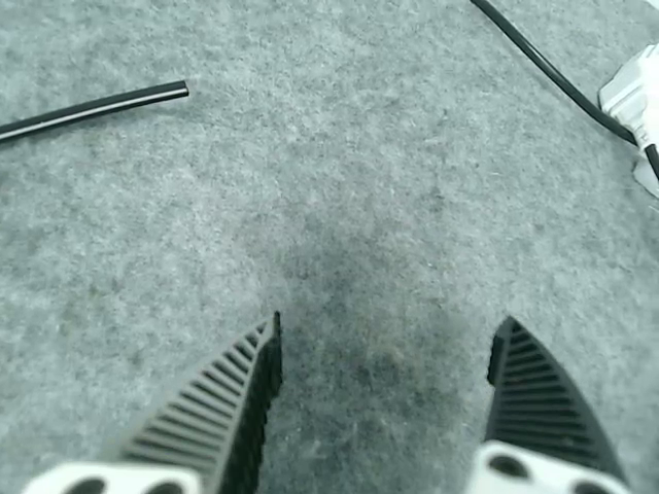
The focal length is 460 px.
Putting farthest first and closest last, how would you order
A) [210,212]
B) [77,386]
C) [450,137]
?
[450,137] > [210,212] > [77,386]

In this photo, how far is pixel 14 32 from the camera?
0.479 feet

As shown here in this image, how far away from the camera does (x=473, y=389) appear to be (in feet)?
0.51

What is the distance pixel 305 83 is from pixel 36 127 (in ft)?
0.29

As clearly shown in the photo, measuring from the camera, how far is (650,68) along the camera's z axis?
23.3 cm

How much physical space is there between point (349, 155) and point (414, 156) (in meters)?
0.03

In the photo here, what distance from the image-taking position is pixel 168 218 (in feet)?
0.47

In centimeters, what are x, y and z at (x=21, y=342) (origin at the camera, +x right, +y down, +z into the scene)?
(-8.1, 2.5, 12.3)

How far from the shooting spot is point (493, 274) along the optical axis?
174mm

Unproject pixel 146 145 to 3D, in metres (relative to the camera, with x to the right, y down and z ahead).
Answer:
(-0.058, -0.033, 0.149)

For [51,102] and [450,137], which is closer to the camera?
[51,102]

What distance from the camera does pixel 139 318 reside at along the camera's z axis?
0.13 m

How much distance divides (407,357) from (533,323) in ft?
0.18

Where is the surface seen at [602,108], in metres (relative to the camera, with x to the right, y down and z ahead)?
(0.139, -0.071, 0.235)

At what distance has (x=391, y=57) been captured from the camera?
192 mm

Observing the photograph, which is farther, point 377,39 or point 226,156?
point 377,39

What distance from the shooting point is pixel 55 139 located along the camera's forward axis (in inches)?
5.53

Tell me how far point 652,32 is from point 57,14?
0.991ft

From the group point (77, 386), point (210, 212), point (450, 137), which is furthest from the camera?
point (450, 137)

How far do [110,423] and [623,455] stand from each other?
0.17 m

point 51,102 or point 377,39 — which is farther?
point 377,39

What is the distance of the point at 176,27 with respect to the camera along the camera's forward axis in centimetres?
16.5

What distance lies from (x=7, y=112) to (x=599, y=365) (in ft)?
0.71
